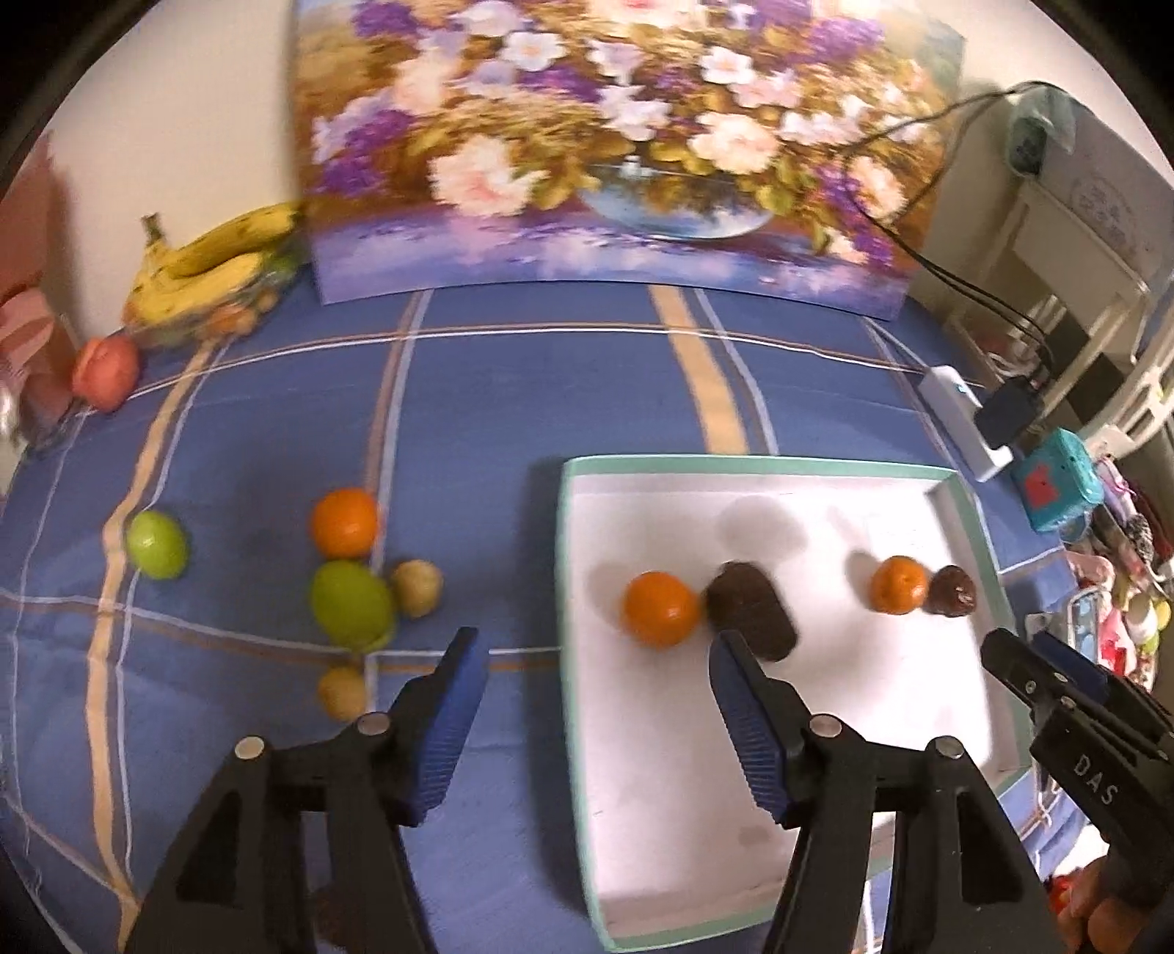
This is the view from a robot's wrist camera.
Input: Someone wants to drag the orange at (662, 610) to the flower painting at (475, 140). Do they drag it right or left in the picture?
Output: Left
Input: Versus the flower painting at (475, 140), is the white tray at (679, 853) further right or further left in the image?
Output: Right
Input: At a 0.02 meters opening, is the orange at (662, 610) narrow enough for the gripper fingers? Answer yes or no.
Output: No
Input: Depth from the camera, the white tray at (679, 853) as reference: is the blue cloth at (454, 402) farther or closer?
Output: Farther
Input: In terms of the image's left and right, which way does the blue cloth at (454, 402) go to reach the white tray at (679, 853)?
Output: Right
